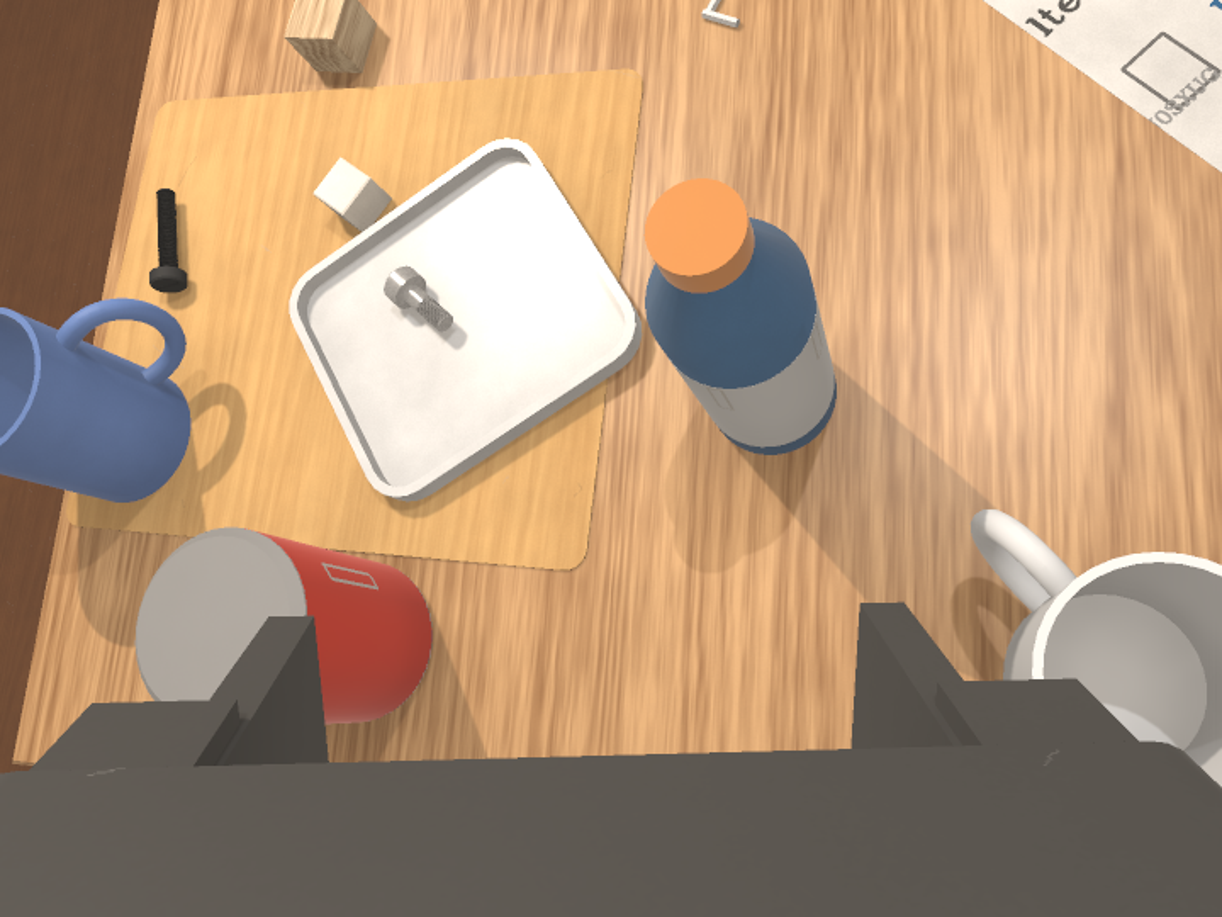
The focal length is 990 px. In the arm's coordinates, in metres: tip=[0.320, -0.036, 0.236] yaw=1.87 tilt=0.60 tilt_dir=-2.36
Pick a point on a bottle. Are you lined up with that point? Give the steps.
Bottle: at (739, 318)
Spot straight below the gripper: (794, 691)
Gap right in the picture ≈ 0.006 m, after correcting for the viewing angle (in raw pixels, the point is left of the landing spot)
Gap up in the picture ≈ 0.110 m
Picture right, in the arm's axes = (cos(yaw), sin(yaw)) = (cos(1.87), sin(1.87)) = (-0.295, 0.956)
Picture up, in the arm's axes = (-sin(yaw), cos(yaw)) = (-0.956, -0.295)
Move = gap right * picture right + gap up * picture up = 0.006 * (-0.295, 0.956) + 0.110 * (-0.956, -0.295) = (-0.107, -0.027) m
Goal = tip + move = (0.320, -0.036) + (-0.107, -0.027) = (0.213, -0.063) m
Length of the move = sqrt((-0.107)^2 + (-0.027)^2) = 0.110 m
Lined up (within 0.02 m)? 0.110 >= 0.02, so no
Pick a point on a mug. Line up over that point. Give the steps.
Mug: at (1119, 634)
Spot straight below the gripper: (794, 691)
Gap right in the picture ≈ 0.123 m
Gap up in the picture ≈ 0.016 m
Picture right, in the arm's axes = (cos(yaw), sin(yaw)) = (cos(1.87), sin(1.87)) = (-0.295, 0.956)
Picture up, in the arm's axes = (-sin(yaw), cos(yaw)) = (-0.956, -0.295)
Move = gap right * picture right + gap up * picture up = 0.123 * (-0.295, 0.956) + 0.016 * (-0.956, -0.295) = (-0.052, 0.113) m
Goal = tip + move = (0.320, -0.036) + (-0.052, 0.113) = (0.268, 0.077) m
Length of the move = sqrt((-0.052)^2 + 0.113^2) = 0.124 m
Already lined up (within 0.02 m)? 0.124 >= 0.02, so no
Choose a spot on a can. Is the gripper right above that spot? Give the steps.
Can: at (282, 579)
Spot straight below the gripper: (794, 691)
Gap right in the picture ≈ -0.169 m
Gap up in the picture ≈ 0.044 m
Picture right, in the arm's axes = (cos(yaw), sin(yaw)) = (cos(1.87), sin(1.87)) = (-0.295, 0.956)
Picture up, in the arm's axes = (-sin(yaw), cos(yaw)) = (-0.956, -0.295)
Move = gap right * picture right + gap up * picture up = -0.169 * (-0.295, 0.956) + 0.044 * (-0.956, -0.295) = (0.008, -0.175) m
Goal = tip + move = (0.320, -0.036) + (0.008, -0.175) = (0.328, -0.211) m
Length of the move = sqrt(0.008^2 + (-0.175)^2) = 0.175 m
Lined up (within 0.02 m)? 0.175 >= 0.02, so no
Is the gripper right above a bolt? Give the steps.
Bolt: at (414, 296)
Spot straight below the gripper: (794, 691)
Gap right in the picture ≈ -0.166 m
Gap up in the picture ≈ 0.191 m
Picture right, in the arm's axes = (cos(yaw), sin(yaw)) = (cos(1.87), sin(1.87)) = (-0.295, 0.956)
Picture up, in the arm's axes = (-sin(yaw), cos(yaw)) = (-0.956, -0.295)
Move = gap right * picture right + gap up * picture up = -0.166 * (-0.295, 0.956) + 0.191 * (-0.956, -0.295) = (-0.134, -0.215) m
Goal = tip + move = (0.320, -0.036) + (-0.134, -0.215) = (0.186, -0.251) m
Length of the move = sqrt((-0.134)^2 + (-0.215)^2) = 0.253 m
Lined up (within 0.02 m)? 0.253 >= 0.02, so no
